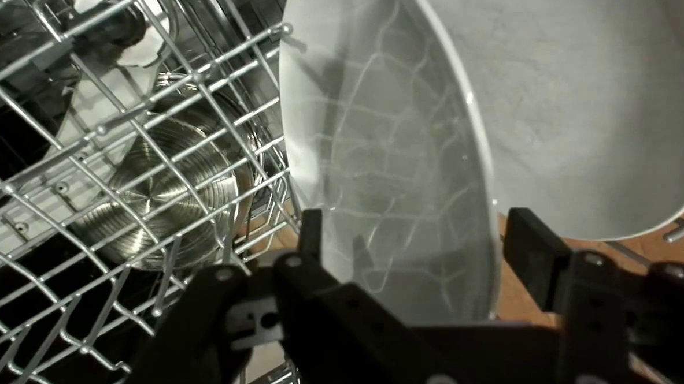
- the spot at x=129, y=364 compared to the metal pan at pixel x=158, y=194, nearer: The spot at x=129, y=364
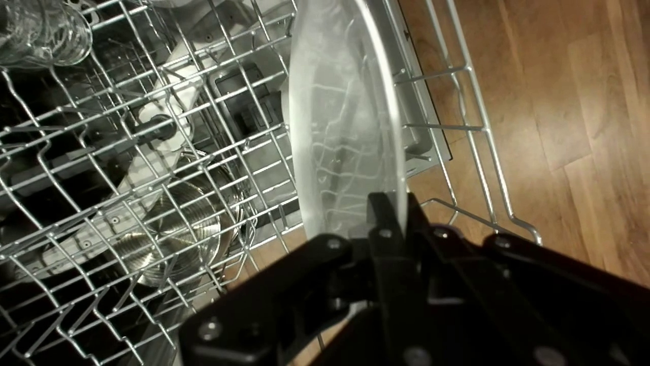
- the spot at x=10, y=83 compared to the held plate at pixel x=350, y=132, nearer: The held plate at pixel x=350, y=132
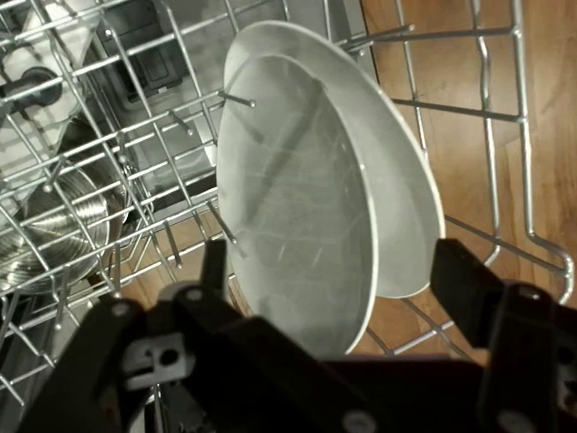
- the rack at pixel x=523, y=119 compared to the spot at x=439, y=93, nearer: The rack at pixel x=523, y=119
